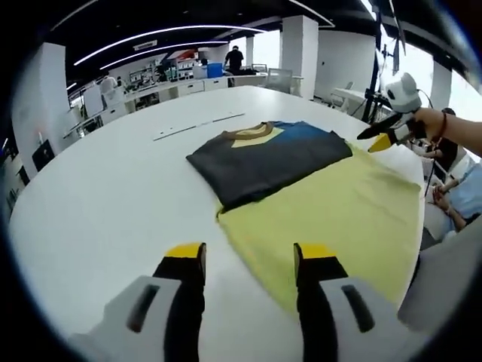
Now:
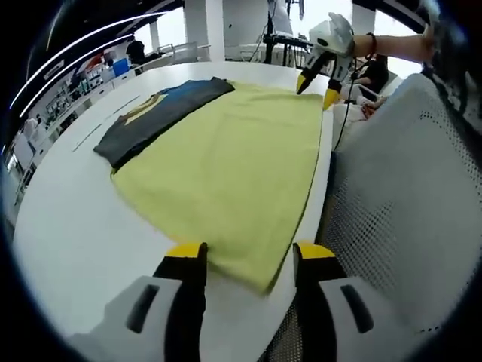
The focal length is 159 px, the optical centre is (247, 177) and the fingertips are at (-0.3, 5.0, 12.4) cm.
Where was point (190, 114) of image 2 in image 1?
[316, 172]
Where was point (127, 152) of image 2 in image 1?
[246, 195]
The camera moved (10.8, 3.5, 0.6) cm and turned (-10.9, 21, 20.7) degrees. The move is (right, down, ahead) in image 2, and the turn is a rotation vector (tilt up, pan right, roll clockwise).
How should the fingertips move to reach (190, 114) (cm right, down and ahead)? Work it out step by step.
In image 1: (316, 172)
Lens distortion: too large to triangulate
Depth ~ 26.0 cm
Right of the camera ~ -10.4 cm
Down from the camera ~ -11.4 cm
From the fingertips = (right, down, depth) - fingertips = (-10.4, -11.4, 26.0) - (-0.3, 5.0, 12.4) = (-10.1, -16.4, 13.6) cm
If I closed now, would that point be between the fingertips? no
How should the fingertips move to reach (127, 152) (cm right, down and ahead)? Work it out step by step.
In image 1: (246, 195)
Lens distortion: too large to triangulate
Depth ~ 18.7 cm
Right of the camera ~ -18.1 cm
Down from the camera ~ -3.7 cm
From the fingertips = (right, down, depth) - fingertips = (-18.1, -3.7, 18.7) - (-0.3, 5.0, 12.4) = (-17.8, -8.7, 6.3) cm
If I closed now, would that point be between the fingertips? no
